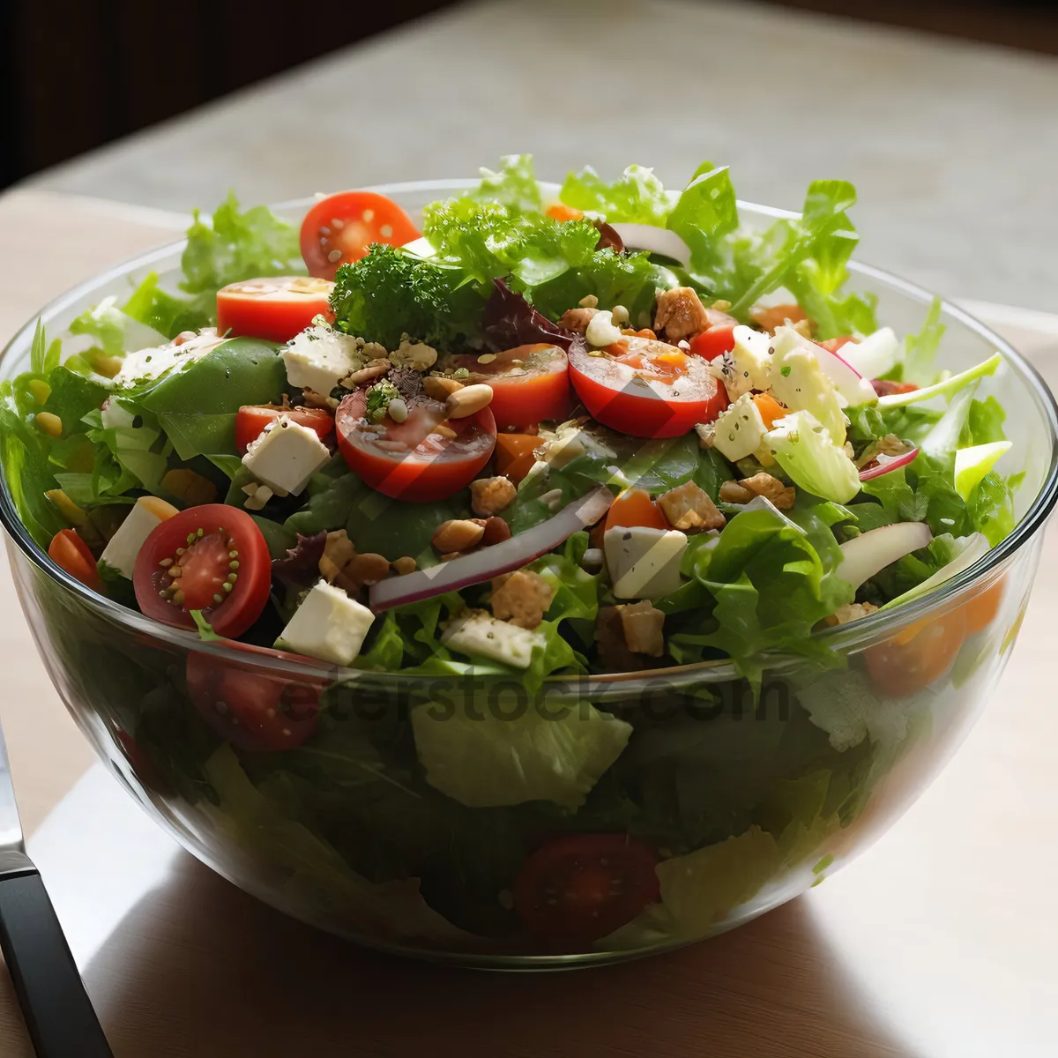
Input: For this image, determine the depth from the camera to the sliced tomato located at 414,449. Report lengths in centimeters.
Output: 42.7 cm.
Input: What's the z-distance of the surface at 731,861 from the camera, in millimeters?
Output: 411 mm.
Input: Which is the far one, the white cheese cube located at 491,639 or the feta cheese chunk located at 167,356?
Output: The feta cheese chunk.
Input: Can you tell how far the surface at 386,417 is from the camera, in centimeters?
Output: 43.4 cm.
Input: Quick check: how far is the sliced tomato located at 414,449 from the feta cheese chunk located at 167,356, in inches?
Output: 3.0 in.
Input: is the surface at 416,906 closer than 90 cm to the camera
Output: Yes.
